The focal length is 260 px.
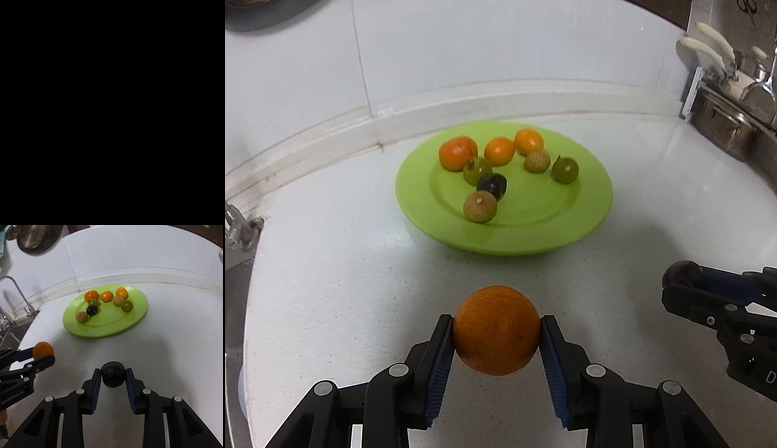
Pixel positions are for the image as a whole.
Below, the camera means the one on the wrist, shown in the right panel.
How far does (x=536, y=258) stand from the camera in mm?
203

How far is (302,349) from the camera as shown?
0.14 m

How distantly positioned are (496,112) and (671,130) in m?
0.38

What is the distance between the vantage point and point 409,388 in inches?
2.61

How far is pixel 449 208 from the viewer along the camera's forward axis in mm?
227

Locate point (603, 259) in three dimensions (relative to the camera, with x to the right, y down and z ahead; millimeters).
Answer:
(86, 28, 205)

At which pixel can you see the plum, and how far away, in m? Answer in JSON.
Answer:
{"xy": [681, 273], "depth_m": 0.128}

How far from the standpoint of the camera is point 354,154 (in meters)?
0.31

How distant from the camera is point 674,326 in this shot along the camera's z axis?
16.1 cm

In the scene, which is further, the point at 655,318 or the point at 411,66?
the point at 411,66

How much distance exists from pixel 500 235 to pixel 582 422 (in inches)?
6.05

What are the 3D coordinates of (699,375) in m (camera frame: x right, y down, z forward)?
(0.153, 0.109, 0.130)

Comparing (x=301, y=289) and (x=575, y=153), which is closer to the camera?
(x=301, y=289)

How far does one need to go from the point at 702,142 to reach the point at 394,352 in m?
0.68

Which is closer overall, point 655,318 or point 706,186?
point 655,318

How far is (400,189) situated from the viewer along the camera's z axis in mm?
228

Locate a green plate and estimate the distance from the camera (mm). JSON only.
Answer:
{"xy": [567, 231], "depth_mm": 204}

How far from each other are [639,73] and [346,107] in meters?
0.53

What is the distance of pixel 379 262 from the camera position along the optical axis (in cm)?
19.4
